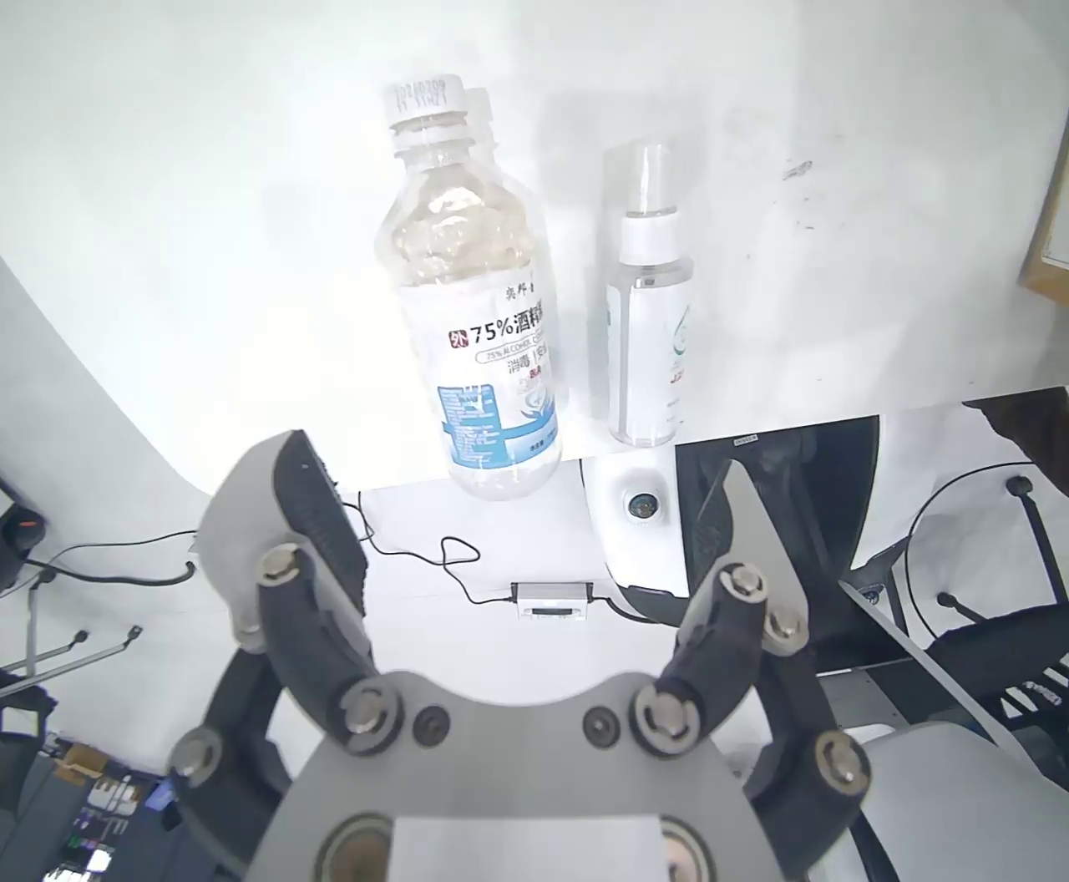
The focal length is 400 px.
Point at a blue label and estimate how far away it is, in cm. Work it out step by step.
Position in the image: (480, 442)
Endpoints: (443, 429), (556, 423)
Size in pixels = √((556 − 443)² + (429 − 423)²) = 113 px
Physical size ≈ 5.7 cm
Distance from the camera = focal length × physical size / size in pixels = 400 × 5.7 / 113 = 20.2 cm
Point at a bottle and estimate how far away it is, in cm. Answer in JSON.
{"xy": [454, 243], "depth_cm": 14.5}
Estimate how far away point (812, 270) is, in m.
0.196
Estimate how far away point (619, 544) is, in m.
0.737
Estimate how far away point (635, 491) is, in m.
0.638
